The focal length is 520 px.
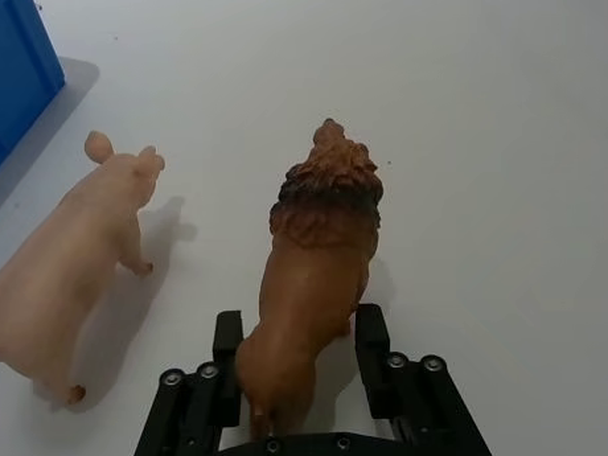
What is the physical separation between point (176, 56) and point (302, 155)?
0.109 metres

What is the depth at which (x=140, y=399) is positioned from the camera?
0.585 feet

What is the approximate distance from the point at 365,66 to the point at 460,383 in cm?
17.7

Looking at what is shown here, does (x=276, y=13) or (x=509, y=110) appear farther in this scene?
(x=276, y=13)

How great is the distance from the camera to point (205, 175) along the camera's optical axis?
9.48 inches

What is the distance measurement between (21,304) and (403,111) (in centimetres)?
19.4

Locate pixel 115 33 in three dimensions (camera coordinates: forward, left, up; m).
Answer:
(0.310, 0.116, 0.120)

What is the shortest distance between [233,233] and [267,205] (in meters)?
0.020

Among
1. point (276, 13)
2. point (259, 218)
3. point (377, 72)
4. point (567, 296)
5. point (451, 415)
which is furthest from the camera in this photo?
point (276, 13)

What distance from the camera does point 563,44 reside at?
293mm

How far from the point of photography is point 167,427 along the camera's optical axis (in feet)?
0.425

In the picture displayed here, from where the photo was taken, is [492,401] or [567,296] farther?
[567,296]

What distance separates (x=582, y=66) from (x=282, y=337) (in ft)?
0.778

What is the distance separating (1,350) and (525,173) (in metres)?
0.215

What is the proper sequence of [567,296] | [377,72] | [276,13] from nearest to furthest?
[567,296] → [377,72] → [276,13]

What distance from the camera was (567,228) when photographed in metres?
0.219

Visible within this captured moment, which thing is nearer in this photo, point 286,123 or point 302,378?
point 302,378

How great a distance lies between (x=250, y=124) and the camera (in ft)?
0.852

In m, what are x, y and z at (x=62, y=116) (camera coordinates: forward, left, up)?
(0.265, 0.127, 0.058)

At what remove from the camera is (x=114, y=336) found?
0.630ft

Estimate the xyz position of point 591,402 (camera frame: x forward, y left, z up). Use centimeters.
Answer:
(17.7, -9.4, -5.7)

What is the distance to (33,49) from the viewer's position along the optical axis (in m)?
0.246

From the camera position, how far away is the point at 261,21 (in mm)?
314
